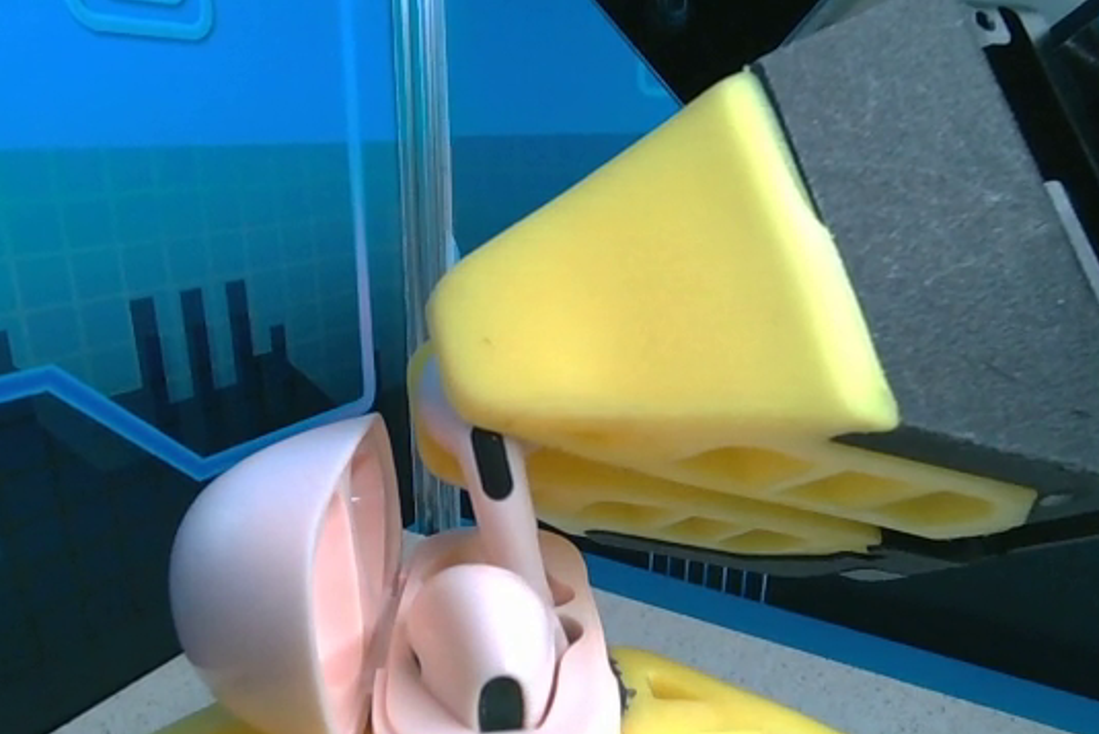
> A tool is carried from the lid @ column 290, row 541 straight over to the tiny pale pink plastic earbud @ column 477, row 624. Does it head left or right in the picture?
Right
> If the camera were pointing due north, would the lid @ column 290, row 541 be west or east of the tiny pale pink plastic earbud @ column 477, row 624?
West
